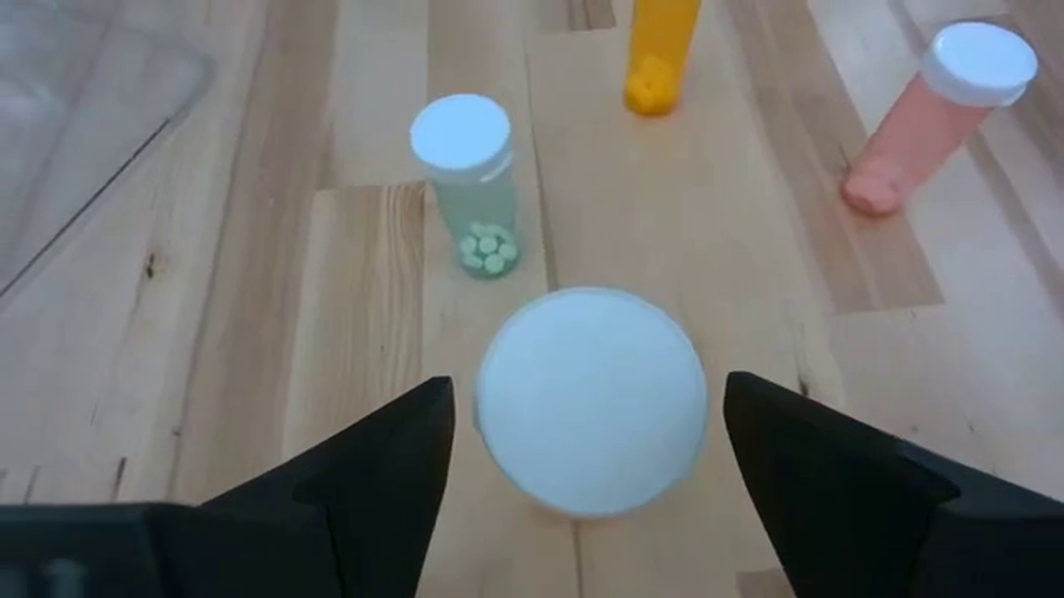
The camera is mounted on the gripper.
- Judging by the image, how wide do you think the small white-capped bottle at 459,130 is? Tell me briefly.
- Around 0.9 inches across.
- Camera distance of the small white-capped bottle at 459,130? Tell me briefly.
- Looks like 5.6 inches.
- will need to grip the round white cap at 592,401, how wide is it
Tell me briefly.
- 1.7 inches, roughly.
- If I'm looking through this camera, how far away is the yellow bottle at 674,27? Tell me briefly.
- 7.3 inches from the camera.
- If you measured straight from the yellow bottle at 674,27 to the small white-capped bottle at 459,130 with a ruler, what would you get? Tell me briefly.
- About 3.8 inches apart.
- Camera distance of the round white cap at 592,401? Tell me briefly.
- Approximately 4.1 inches.
